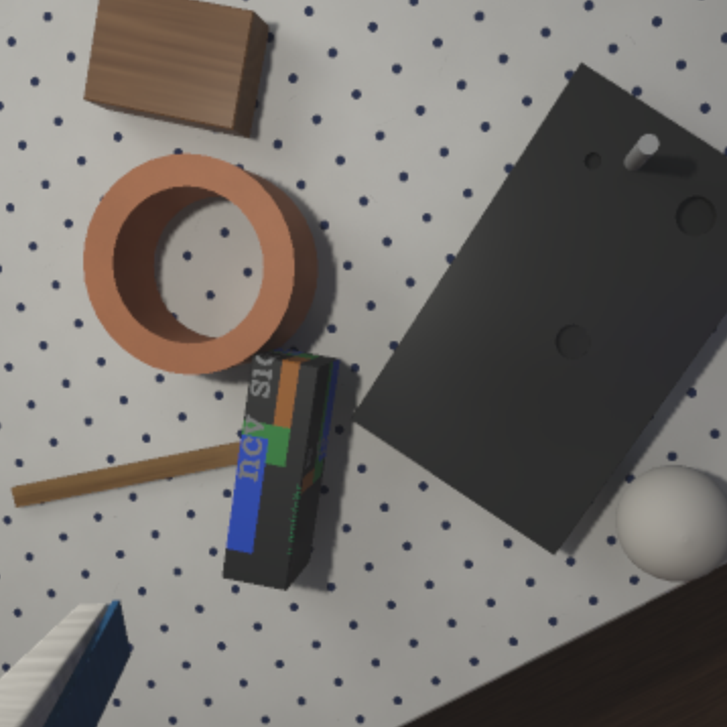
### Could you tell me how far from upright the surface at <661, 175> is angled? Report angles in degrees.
Around 90 deg

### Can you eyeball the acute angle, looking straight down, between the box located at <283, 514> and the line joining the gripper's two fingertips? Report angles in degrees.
Around 79 deg

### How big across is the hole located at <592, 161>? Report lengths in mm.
Around 8 mm

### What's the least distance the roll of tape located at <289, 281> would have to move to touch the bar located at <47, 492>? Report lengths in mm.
Around 41 mm

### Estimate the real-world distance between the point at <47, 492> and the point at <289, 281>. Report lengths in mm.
Around 198 mm

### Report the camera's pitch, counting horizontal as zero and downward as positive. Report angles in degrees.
Around 78 deg

